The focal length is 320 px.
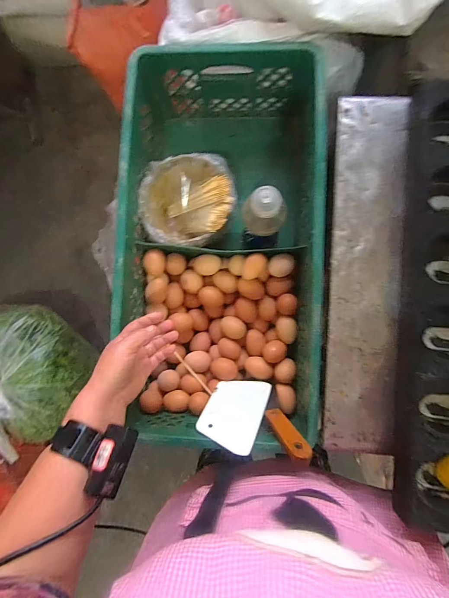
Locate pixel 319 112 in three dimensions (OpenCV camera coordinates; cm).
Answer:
(15.2, -30.0, 50.6)

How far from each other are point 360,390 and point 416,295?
0.158m

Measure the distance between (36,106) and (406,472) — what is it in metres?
1.820

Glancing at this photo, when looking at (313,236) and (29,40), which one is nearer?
(313,236)

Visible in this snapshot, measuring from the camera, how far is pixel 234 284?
594 mm

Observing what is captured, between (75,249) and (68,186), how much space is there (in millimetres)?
270

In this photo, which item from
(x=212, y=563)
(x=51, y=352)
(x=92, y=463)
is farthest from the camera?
(x=51, y=352)

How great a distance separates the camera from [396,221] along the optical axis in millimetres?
469

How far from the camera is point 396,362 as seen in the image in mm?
452

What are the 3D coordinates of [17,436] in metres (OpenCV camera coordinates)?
(-0.650, 0.432, 0.990)

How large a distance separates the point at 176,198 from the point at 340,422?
489 mm

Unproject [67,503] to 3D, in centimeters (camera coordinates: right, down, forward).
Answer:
(-15.9, 20.7, 32.0)

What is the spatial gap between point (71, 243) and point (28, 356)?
1.853 feet

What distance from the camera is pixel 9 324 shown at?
1.015 metres

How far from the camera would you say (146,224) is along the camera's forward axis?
56.7 cm

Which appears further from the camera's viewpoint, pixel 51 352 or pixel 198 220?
pixel 51 352

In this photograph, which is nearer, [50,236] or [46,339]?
[46,339]

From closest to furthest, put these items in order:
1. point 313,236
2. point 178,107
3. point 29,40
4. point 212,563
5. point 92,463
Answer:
1. point 212,563
2. point 92,463
3. point 313,236
4. point 178,107
5. point 29,40

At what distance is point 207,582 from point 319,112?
597 millimetres

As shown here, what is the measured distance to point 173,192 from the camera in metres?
0.620

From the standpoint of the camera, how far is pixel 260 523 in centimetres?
31.9

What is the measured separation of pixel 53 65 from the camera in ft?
4.503

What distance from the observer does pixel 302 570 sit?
0.223 meters
